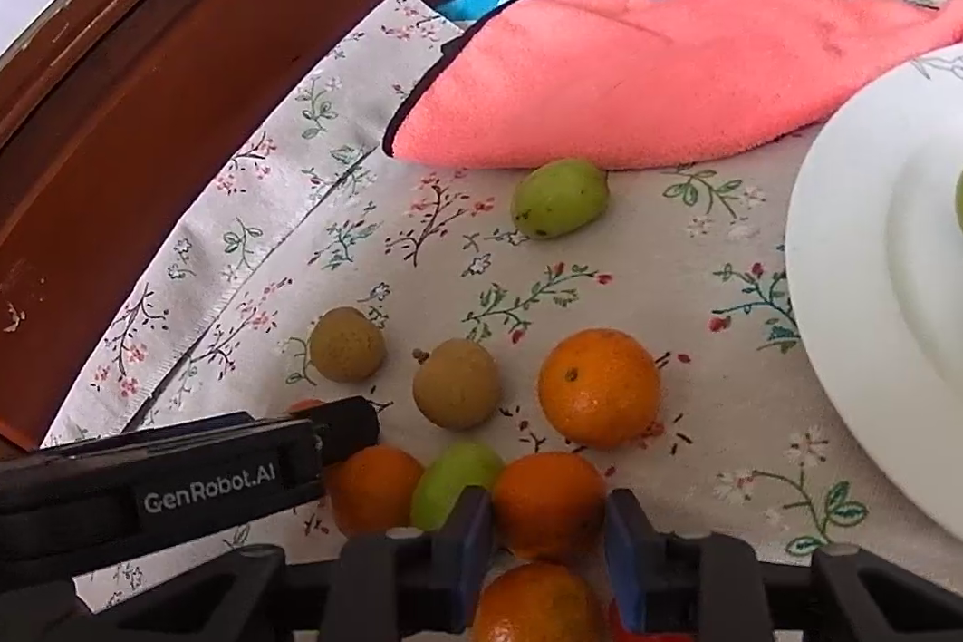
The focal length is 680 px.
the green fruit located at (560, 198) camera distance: 0.235 meters
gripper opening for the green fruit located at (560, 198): 0.034 meters
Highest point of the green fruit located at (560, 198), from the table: 0.023 meters
